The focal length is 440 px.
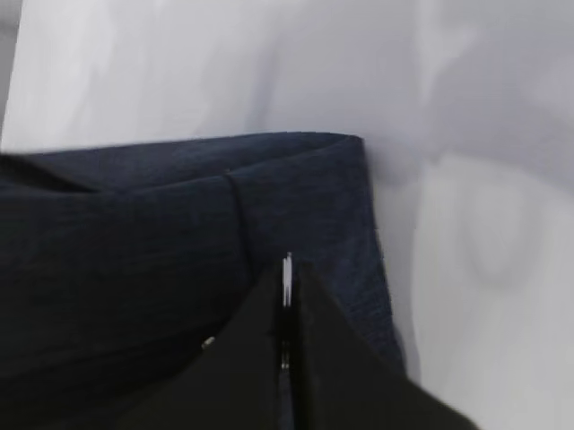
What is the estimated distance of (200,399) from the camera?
62 mm

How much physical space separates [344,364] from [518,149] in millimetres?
128

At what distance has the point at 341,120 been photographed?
22.3 centimetres

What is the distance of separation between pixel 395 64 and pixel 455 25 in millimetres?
29

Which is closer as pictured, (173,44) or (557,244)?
(557,244)

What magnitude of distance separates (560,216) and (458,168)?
40 mm

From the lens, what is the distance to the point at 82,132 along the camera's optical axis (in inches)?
17.28

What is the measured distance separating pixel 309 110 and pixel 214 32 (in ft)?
0.37

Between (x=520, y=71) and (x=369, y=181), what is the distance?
2.95 inches

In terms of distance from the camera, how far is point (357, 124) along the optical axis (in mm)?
216

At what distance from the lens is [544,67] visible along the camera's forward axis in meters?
0.16

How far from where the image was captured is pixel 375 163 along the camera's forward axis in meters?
0.21

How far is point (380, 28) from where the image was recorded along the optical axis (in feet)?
0.69

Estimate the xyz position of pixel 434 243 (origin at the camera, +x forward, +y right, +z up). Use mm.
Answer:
(183, 60, -18)

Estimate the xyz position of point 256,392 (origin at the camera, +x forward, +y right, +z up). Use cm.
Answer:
(6.4, -0.5, -2.8)

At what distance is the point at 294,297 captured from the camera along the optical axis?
0.320 feet

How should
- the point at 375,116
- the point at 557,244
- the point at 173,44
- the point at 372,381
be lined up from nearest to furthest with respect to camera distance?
the point at 372,381, the point at 557,244, the point at 375,116, the point at 173,44

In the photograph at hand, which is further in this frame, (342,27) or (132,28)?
(132,28)

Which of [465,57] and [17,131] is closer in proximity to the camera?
[465,57]

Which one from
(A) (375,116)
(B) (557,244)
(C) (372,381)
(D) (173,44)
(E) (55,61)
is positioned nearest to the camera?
(C) (372,381)

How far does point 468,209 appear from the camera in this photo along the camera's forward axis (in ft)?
0.57

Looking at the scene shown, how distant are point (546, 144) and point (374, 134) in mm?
73

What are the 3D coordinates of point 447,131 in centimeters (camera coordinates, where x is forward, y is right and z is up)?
(18.4, 6.6, 2.8)
